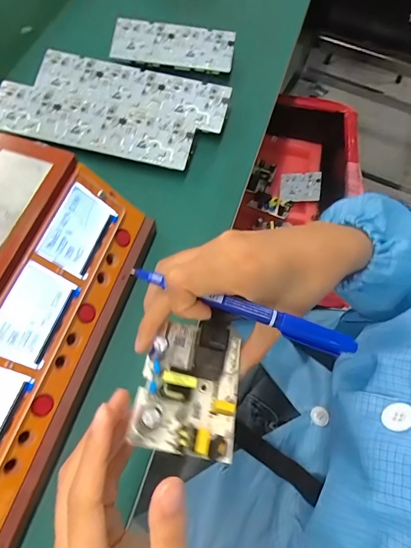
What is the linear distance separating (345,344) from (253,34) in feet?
3.02

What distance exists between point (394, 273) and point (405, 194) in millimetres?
1081

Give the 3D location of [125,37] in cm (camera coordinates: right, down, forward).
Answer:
(-10.5, -31.0, 46.3)

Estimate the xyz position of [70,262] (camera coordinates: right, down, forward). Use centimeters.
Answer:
(-11.5, -1.0, 29.9)

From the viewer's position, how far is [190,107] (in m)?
0.42

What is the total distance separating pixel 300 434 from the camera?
387mm

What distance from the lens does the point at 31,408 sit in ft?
0.90

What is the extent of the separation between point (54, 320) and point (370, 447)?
0.811ft

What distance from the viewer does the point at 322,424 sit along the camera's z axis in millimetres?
380

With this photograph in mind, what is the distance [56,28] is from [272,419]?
740 millimetres

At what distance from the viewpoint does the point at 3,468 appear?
259mm

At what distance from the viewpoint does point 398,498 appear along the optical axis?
0.19 metres

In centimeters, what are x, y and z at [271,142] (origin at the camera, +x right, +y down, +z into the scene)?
(14.5, -29.0, 77.9)

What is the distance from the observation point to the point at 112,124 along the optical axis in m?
0.41

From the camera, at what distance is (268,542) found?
1.263ft

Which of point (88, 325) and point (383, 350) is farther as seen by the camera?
point (88, 325)

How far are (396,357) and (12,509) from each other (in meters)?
0.30

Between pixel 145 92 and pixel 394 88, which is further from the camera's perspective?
pixel 394 88

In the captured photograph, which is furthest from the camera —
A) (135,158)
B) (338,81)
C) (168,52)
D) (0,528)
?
(338,81)

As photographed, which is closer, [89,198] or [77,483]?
[77,483]

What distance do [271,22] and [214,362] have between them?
0.90 metres

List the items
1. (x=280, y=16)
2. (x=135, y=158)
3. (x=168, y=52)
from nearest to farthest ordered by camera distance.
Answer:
1. (x=135, y=158)
2. (x=168, y=52)
3. (x=280, y=16)

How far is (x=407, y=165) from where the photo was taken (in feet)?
4.58
